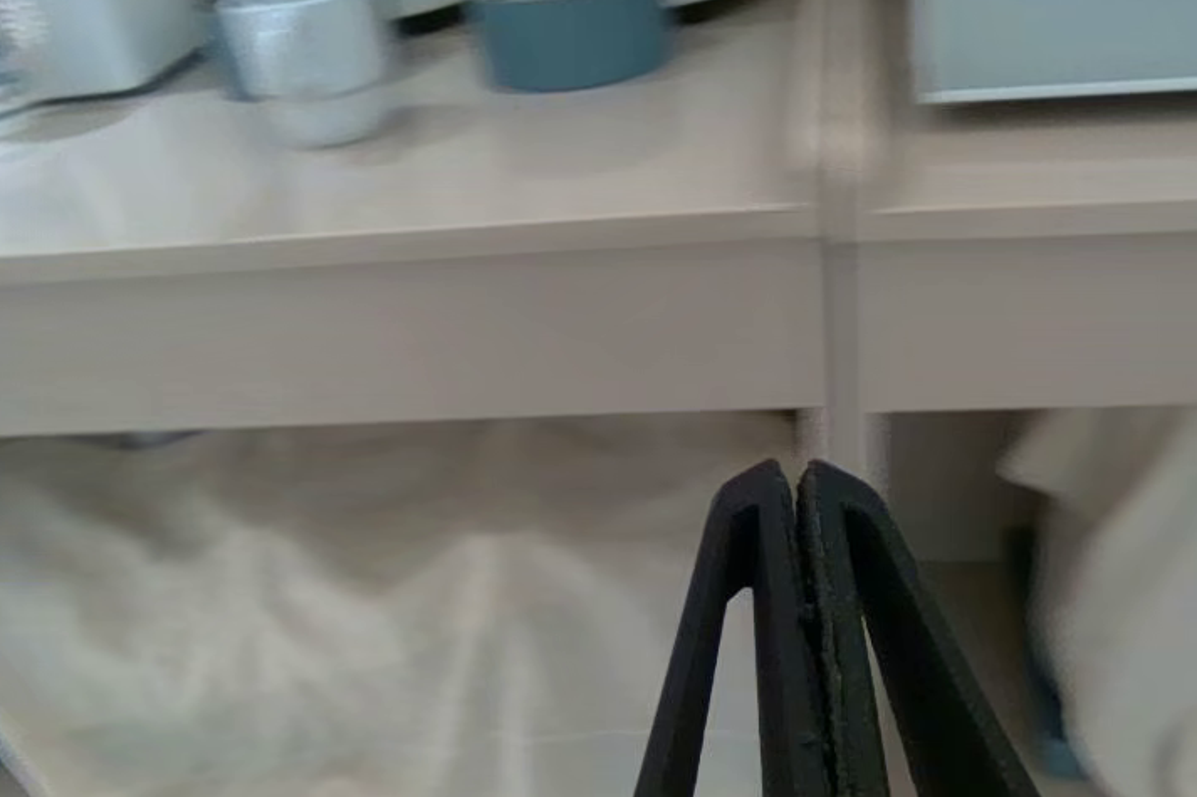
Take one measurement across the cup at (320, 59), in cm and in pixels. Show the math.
True span ≈ 8.4 cm
Opposite edges: (236, 76), (396, 44)
Apparent span = √((396 − 236)² + (76 − 44)²) = 163 px
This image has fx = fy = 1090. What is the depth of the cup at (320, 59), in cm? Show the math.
Distance = focal length × true span ÷ apparent span = 1090 × 8.4 ÷ 163 = 56.2 cm
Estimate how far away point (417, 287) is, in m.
0.503
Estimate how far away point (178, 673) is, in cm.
83.5
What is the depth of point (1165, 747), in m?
0.756
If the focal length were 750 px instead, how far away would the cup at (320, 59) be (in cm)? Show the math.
Distance = focal length × true span ÷ apparent span = 750 × 8.4 ÷ 163 = 38.7 cm
